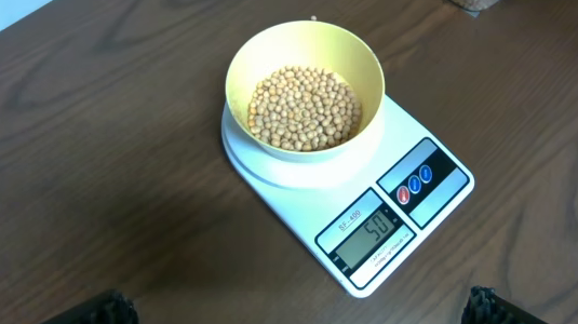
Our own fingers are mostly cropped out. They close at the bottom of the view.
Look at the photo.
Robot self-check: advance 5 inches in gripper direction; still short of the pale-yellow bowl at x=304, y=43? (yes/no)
yes
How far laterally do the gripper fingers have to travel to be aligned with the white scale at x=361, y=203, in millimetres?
right: 51 millimetres
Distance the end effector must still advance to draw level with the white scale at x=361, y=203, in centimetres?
18.7 centimetres
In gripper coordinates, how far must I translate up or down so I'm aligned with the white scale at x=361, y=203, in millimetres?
down: 67 millimetres
